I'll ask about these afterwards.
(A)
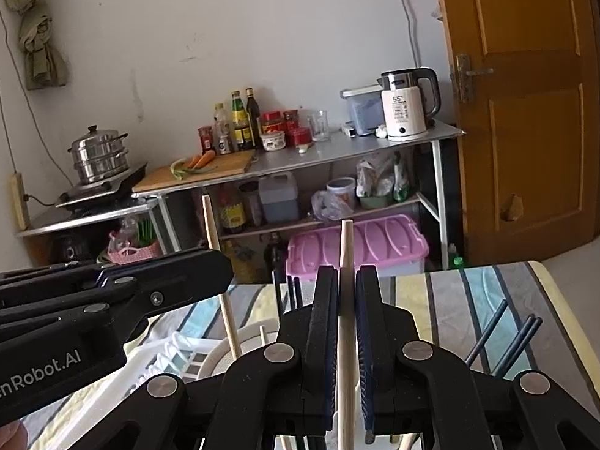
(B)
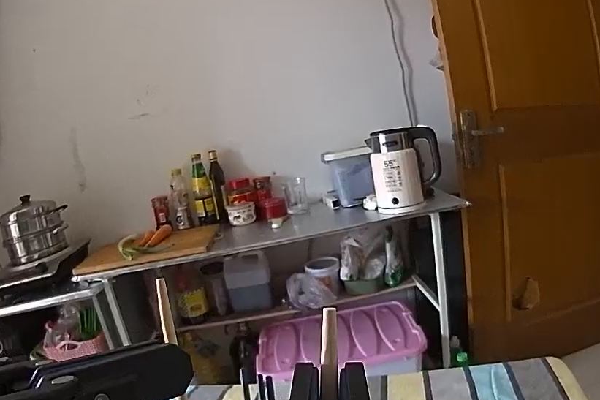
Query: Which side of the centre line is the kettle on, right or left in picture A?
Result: right
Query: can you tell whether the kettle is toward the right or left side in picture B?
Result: right
